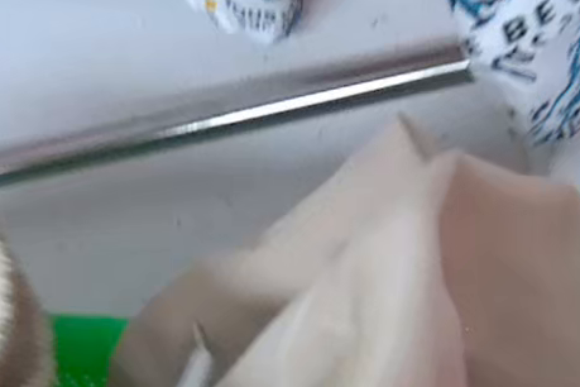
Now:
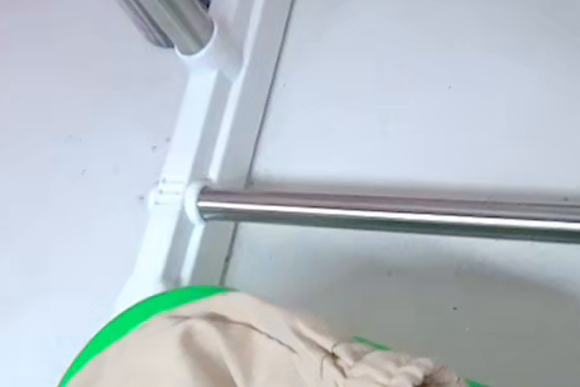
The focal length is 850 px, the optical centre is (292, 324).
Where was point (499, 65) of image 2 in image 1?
[46, 4]
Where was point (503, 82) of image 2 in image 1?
[54, 20]
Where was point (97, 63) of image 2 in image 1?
out of view
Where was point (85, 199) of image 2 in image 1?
out of view
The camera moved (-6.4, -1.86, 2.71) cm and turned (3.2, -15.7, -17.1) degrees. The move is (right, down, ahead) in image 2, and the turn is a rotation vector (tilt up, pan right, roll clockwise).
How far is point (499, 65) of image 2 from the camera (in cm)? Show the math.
In image 1: (46, 4)
Lens distortion: small, but non-square pixels can throw off triangulation
Depth by eye: about 43.7 cm
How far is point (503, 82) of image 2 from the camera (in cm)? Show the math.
In image 1: (54, 20)
Lens distortion: small, but non-square pixels can throw off triangulation
Depth by eye: about 43.3 cm
